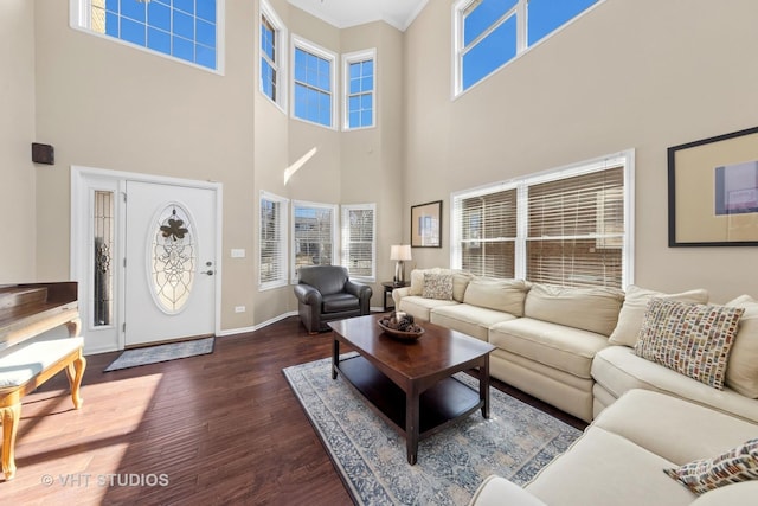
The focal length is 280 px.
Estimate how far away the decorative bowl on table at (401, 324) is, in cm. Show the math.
Edge pixels: (381, 317), (422, 335)
Actual span ≈ 37.2 cm
Span in the image = sqrt((422 - 381)^2 + (335 - 317)^2) = 45 px
Depth = focal length * actual span / span in the image = 280 * 37.2 / 45 = 231.5 cm
